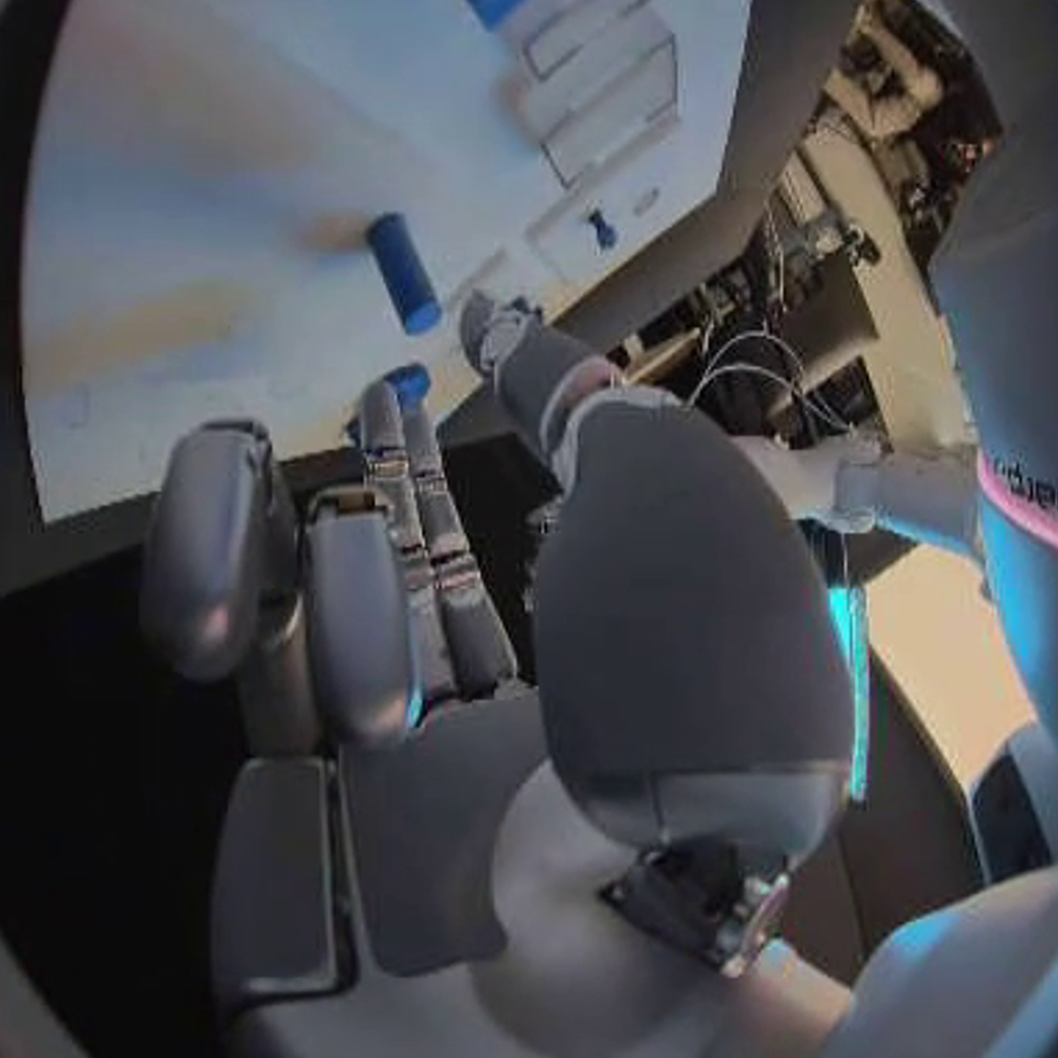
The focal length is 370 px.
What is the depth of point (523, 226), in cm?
20.0
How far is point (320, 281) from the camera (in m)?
0.14
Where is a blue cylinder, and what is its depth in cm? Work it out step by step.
Location: (398, 256)
Edges: (380, 216), (426, 329)
Size in the image = sqrt((426 - 380)**2 + (329 - 216)**2) = 122 px
Physical size ~ 4.4 cm
Depth = focal length * physical size / size in the image = 370 * 4.4 / 122 = 13.3 cm
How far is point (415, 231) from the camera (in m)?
0.15
